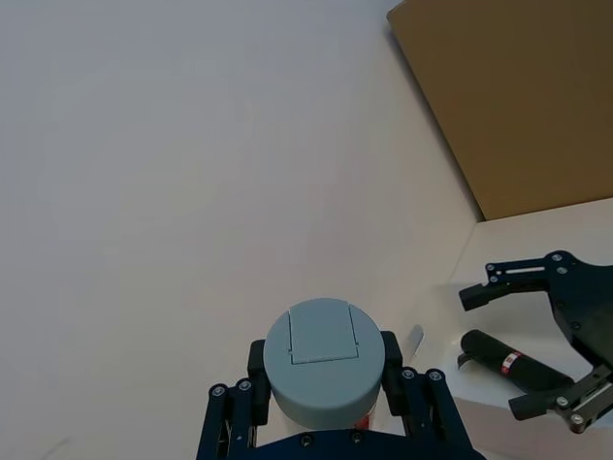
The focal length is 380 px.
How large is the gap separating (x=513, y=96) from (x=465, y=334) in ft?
1.504

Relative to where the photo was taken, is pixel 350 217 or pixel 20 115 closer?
pixel 20 115

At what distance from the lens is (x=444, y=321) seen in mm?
640

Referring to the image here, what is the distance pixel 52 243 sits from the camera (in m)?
0.362

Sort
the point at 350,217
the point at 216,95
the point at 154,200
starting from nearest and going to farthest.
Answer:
the point at 154,200 < the point at 216,95 < the point at 350,217

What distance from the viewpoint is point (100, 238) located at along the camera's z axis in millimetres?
389

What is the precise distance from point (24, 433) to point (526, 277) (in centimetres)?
42.0

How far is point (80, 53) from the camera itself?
0.397 metres

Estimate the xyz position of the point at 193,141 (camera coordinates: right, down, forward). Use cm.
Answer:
(-13.9, -10.9, 46.9)

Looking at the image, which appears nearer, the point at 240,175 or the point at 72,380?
the point at 72,380

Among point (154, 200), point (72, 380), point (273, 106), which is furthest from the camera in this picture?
point (273, 106)

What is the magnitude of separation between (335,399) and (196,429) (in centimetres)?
32.3

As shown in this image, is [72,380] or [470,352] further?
[470,352]

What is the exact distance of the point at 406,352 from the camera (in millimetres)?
593

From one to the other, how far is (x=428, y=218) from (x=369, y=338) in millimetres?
657

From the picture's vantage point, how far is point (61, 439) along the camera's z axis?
1.117ft

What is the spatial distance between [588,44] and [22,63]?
78.9cm

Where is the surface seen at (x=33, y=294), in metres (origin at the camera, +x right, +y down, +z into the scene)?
(-0.248, 0.059, 0.345)

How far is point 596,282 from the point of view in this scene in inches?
9.25

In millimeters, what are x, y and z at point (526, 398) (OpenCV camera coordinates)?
(131, 100, 226)

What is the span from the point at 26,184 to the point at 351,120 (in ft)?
1.591

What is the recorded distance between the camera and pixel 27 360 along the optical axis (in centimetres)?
33.5

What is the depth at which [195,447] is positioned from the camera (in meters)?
0.413
